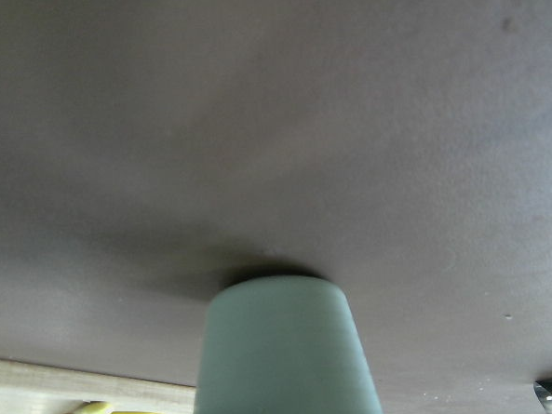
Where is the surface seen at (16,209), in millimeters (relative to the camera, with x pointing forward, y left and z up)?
(123, 74, -1)

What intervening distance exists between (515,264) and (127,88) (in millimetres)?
149

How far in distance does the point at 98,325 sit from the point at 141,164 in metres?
0.146

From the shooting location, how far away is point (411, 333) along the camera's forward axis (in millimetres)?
244

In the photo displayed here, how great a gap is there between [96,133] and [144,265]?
72mm

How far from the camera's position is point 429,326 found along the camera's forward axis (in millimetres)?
231

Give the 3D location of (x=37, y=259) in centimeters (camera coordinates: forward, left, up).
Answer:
(15.1, 8.4, -1.8)

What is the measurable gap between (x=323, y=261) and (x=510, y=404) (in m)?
0.531

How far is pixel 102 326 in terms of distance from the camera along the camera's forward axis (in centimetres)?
22.2

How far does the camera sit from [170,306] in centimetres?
19.6

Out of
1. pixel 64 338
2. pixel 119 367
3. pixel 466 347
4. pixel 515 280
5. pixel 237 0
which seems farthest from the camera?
pixel 119 367

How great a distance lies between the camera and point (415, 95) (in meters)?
0.087

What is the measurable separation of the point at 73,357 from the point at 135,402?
0.092 m

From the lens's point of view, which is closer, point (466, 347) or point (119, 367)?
point (466, 347)

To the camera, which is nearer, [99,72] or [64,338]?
[99,72]

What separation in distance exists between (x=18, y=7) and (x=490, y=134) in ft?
0.316

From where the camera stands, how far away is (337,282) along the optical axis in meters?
0.175

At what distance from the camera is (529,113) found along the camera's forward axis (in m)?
0.092

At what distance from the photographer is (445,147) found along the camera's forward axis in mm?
102

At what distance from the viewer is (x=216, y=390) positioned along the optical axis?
0.130m

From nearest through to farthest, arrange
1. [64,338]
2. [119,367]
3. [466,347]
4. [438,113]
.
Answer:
1. [438,113]
2. [64,338]
3. [466,347]
4. [119,367]

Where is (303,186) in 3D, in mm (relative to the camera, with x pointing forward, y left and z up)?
(115, -7, 5)

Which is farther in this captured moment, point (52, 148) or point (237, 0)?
point (52, 148)
